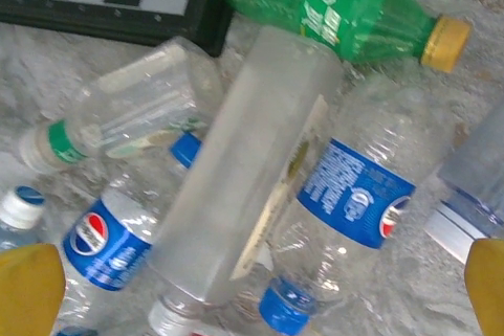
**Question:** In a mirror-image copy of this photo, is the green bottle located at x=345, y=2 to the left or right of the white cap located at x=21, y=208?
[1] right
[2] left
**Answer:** 2

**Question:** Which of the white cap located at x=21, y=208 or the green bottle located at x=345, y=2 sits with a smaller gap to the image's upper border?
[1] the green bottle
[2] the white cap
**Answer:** 1

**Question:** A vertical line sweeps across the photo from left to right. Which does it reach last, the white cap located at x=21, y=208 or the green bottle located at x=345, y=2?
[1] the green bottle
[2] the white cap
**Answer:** 1

